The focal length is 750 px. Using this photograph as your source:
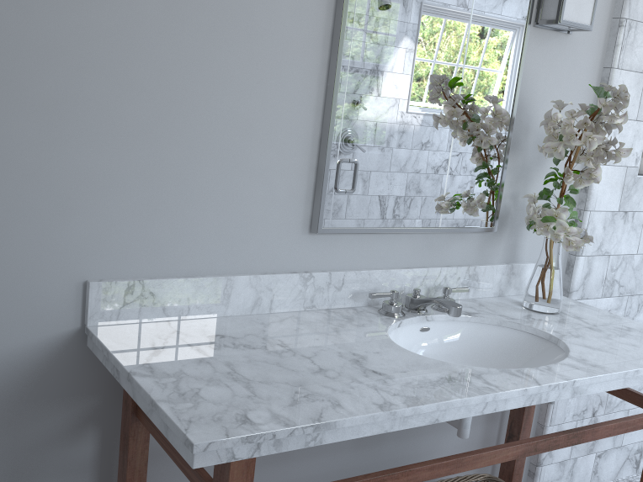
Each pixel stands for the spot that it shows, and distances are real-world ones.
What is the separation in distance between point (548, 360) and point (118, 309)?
1.17 metres

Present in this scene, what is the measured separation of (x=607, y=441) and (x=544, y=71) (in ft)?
10.8

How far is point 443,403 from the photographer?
1.56m

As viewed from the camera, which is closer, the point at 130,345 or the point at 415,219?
the point at 130,345

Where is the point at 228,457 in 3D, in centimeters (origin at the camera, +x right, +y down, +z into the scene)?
(-16, 38, 129)

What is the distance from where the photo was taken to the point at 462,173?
7.50 feet

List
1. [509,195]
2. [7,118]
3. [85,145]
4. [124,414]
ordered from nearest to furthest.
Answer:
[7,118] < [85,145] < [124,414] < [509,195]

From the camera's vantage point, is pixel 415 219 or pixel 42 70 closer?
pixel 42 70

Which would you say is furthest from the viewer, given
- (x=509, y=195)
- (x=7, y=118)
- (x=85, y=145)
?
(x=509, y=195)

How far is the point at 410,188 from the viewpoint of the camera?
218cm

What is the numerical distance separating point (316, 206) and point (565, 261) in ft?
3.64

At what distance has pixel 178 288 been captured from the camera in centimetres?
185

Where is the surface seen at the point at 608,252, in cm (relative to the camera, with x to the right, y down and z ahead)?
(194, 8, 513)

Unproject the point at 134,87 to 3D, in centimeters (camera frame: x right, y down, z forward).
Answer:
(-43, -35, 169)

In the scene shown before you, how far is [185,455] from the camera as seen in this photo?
1281 mm

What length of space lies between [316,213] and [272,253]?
16 cm

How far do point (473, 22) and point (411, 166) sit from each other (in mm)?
452

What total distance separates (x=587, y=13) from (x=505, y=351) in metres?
1.07

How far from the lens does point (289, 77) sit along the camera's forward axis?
6.27ft

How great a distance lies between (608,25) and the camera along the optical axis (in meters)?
2.54

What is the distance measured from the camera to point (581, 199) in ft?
8.68

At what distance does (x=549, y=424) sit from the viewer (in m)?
2.79

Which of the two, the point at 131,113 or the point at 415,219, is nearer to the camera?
the point at 131,113
